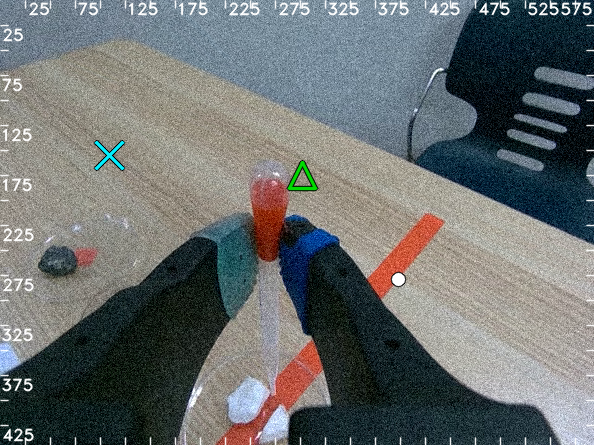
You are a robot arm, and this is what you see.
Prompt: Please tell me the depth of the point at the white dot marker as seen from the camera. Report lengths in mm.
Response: 305 mm

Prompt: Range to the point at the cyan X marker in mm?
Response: 419 mm

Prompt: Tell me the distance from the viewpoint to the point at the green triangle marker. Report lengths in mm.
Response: 397 mm

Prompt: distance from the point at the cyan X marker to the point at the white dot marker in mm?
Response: 350 mm

